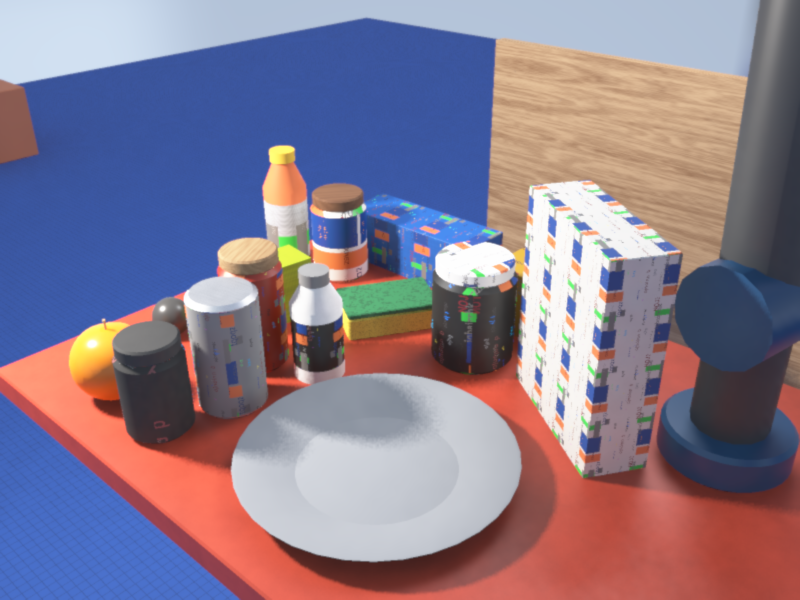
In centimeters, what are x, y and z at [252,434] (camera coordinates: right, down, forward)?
(-13.1, 11.9, 73.3)

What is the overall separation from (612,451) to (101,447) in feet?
1.480

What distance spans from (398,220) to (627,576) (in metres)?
0.542

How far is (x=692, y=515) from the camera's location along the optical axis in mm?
665

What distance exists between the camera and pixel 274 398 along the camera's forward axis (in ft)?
2.659

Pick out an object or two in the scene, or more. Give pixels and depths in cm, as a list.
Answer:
- box (594,323): 64.6 cm
- bottle (317,326): 79.9 cm

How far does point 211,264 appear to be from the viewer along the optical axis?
9.120ft

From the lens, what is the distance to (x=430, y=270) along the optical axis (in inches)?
39.52

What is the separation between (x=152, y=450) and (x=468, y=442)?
11.14 inches

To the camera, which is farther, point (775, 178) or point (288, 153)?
point (288, 153)

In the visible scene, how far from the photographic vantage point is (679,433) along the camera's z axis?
703 mm

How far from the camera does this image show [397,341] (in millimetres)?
904

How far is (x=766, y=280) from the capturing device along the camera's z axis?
613 mm

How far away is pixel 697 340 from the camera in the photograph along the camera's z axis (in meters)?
0.662

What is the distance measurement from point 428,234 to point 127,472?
17.58 inches

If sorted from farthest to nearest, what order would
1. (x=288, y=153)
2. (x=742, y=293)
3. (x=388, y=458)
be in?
(x=288, y=153) > (x=388, y=458) > (x=742, y=293)

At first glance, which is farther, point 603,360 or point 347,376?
point 347,376

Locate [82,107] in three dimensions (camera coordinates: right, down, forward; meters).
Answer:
(-1.730, -1.049, 4.502)
